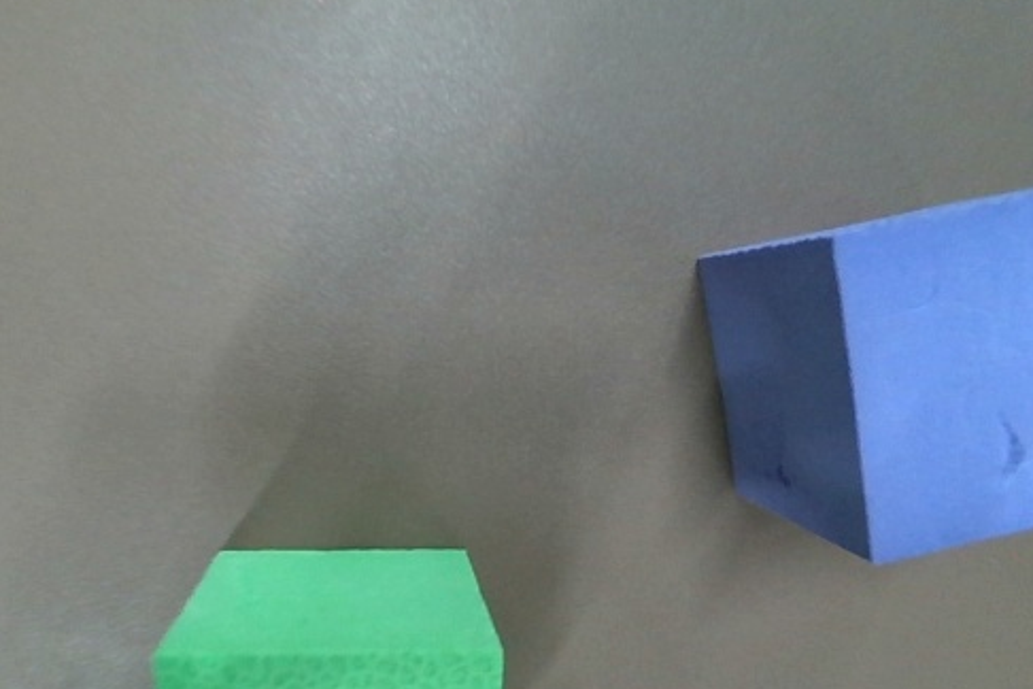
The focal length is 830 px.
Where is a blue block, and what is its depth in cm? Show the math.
Location: (919, 364)
Edge pixels: (906, 215), (968, 541)
Apparent size = √((968 − 906)² + (541 − 215)²) = 332 px
Real size ≈ 5.9 cm
Distance = focal length × real size / apparent size = 830 × 5.9 / 332 = 14.8 cm
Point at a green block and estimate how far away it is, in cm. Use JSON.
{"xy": [328, 681], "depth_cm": 14.0}
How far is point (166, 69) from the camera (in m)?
0.180
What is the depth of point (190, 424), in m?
0.192
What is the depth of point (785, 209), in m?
0.196
